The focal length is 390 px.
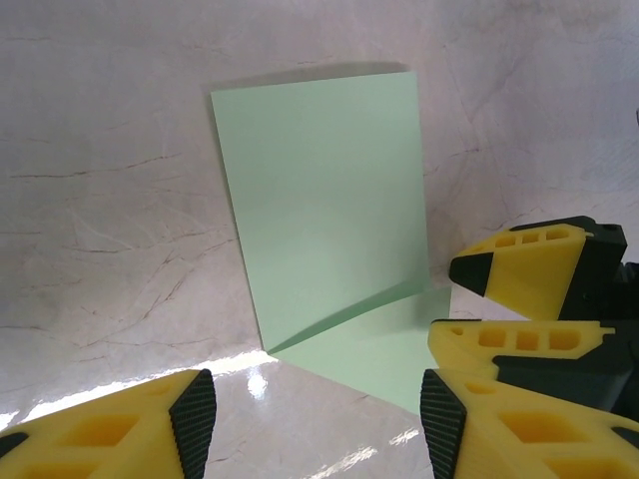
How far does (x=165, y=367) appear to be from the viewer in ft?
0.43

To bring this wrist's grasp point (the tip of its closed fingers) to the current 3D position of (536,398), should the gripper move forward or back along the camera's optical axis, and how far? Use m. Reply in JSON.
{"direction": "back", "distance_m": 0.022}

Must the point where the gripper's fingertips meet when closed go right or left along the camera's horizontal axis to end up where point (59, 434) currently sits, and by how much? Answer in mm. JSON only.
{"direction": "left", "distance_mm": 41}

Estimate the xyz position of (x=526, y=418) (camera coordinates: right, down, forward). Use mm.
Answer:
(38, 32, 69)

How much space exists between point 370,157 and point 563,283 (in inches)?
4.58

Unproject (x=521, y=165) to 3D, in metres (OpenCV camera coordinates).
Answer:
(0.130, -0.047, 0.243)

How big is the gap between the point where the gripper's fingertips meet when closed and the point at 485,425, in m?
0.04

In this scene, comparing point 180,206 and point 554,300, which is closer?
point 180,206

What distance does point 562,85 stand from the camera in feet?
0.85

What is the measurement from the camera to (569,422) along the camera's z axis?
6.4cm

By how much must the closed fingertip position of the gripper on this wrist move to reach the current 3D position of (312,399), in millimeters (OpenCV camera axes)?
(-2, 34, 78)

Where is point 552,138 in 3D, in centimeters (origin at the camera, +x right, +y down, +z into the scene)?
(16.1, -6.9, 26.1)

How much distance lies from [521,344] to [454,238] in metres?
0.08

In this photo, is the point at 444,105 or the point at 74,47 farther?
the point at 444,105

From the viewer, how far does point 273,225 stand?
147 millimetres

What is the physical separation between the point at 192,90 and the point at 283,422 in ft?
0.43

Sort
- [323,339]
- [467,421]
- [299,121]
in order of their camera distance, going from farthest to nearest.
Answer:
[323,339], [299,121], [467,421]

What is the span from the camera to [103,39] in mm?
108

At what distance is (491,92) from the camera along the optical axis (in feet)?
0.70

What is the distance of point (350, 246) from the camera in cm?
17.1

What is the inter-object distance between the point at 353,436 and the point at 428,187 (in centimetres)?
12.8

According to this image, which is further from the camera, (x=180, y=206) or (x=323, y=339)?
(x=323, y=339)

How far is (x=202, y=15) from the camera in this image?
4.78 inches

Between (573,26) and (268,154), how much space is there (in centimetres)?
24.5

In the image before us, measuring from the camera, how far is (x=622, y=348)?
0.405ft

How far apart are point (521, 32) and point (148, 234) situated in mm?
231

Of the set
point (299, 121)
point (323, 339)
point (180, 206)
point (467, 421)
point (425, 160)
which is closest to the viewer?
point (467, 421)
